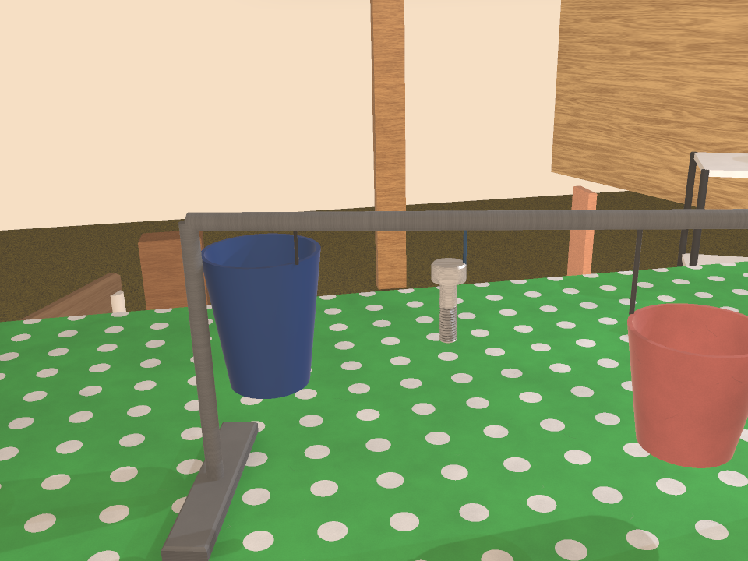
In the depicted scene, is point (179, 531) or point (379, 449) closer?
point (179, 531)

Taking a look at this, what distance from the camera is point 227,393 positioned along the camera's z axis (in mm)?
699

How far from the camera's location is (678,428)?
1.499 ft

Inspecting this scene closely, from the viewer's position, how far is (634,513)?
20.51 inches

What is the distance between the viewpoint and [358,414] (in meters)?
0.658

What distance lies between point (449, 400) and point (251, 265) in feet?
0.760

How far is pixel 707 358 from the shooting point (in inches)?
16.85

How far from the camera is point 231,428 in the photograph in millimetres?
617

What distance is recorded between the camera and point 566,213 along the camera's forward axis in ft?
1.537

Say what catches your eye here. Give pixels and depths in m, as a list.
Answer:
- bolt (448, 283): 0.480 m

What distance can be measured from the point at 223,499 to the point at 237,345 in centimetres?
11.1

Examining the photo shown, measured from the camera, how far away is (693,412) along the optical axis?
0.447m

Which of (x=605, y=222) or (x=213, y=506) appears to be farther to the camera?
(x=213, y=506)

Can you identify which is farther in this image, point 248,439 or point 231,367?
point 248,439

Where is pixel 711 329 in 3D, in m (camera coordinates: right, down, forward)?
(0.226, 0.033, 0.499)

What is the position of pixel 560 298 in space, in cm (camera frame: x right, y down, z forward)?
(22.8, 2.1, 91.5)

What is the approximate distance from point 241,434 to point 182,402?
0.342ft

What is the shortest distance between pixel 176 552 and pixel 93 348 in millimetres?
381
